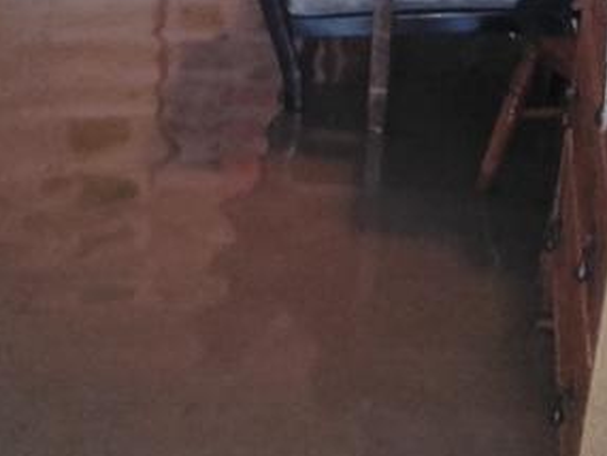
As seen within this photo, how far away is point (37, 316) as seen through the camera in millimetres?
2231

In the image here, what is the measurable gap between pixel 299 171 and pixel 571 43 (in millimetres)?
618

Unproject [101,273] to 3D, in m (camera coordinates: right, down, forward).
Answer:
(-0.36, 0.08, 2.35)

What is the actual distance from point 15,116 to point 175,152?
1.31ft

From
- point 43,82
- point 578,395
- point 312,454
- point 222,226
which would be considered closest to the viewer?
point 578,395

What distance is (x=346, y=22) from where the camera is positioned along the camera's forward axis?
2815 millimetres

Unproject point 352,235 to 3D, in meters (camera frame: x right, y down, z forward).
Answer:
(0.09, 0.01, 2.49)

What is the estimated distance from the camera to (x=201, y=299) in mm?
2289

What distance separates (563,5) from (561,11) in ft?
0.05

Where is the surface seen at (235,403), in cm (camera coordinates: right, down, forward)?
(-11, 27, 204)

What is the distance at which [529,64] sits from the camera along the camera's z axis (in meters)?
2.54

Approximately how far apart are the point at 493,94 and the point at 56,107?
1.02 metres

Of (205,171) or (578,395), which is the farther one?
(205,171)

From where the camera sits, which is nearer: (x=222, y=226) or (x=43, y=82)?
(x=222, y=226)

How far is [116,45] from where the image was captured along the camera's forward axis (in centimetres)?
327

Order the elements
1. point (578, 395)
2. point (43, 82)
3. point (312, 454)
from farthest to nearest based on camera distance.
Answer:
1. point (43, 82)
2. point (312, 454)
3. point (578, 395)

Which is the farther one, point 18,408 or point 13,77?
point 13,77

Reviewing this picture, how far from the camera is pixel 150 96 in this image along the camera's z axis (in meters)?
3.02

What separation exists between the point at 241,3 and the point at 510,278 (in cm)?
148

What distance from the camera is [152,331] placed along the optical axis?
2206 millimetres

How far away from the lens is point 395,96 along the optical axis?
10.1ft

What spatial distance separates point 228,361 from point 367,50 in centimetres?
141

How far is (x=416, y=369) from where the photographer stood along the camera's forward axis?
7.00 ft
